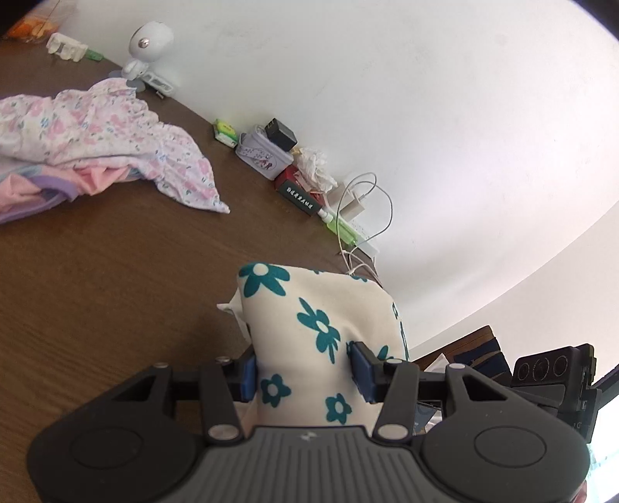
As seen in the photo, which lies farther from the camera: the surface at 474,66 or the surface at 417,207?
the surface at 417,207
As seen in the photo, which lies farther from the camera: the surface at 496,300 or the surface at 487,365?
the surface at 496,300
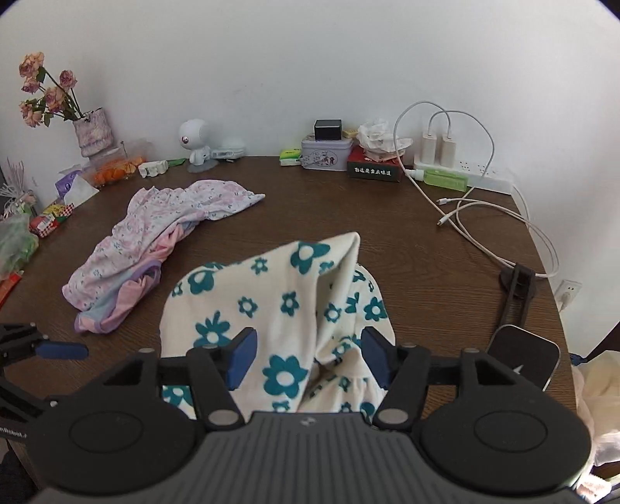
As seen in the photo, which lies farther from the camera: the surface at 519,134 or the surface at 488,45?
the surface at 519,134
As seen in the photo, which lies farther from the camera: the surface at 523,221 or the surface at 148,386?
the surface at 523,221
